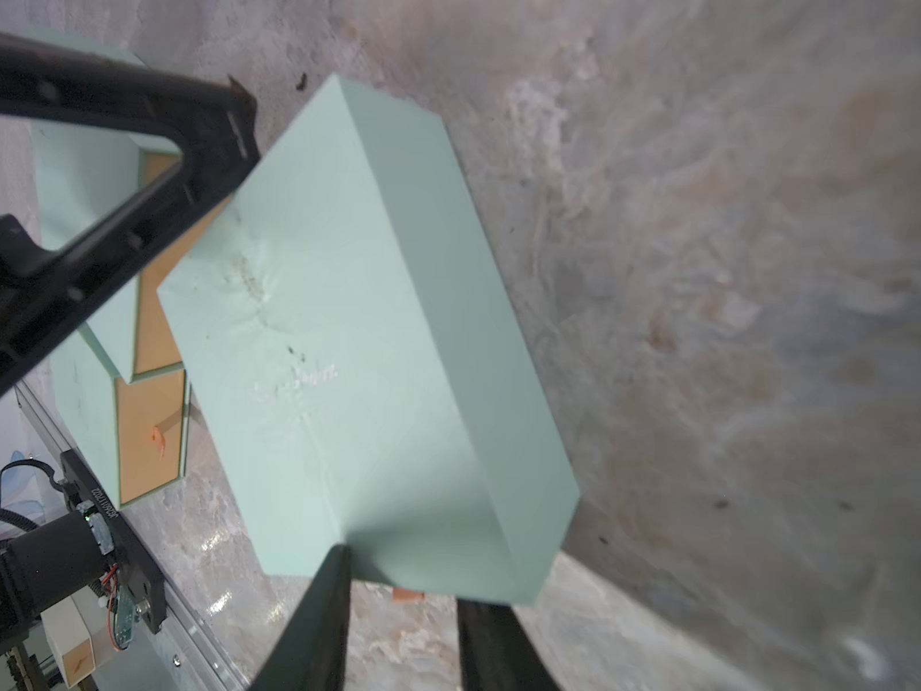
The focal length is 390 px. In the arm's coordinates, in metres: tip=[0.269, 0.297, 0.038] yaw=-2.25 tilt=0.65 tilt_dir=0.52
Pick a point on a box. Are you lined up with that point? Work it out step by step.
Box: at (338, 308)
Where the gripper would land, going straight down: (411, 566)
Error right in the picture ≈ -0.011 m
Error up in the picture ≈ 0.059 m
Picture right, in the arm's axes = (cos(yaw), sin(yaw)) = (cos(-2.25), sin(-2.25)) = (-0.628, -0.778)
Picture up, in the arm's axes = (-sin(yaw), cos(yaw)) = (0.778, -0.628)
Move = error right * picture right + error up * picture up = -0.011 * (-0.628, -0.778) + 0.059 * (0.778, -0.628) = (0.053, -0.028) m
Target = tip + move = (0.269, 0.297) + (0.053, -0.028) = (0.322, 0.269) m
Length of the move = sqrt(0.053^2 + (-0.028)^2) = 0.060 m
Lined up (within 0.02 m)? 0.060 >= 0.02, so no
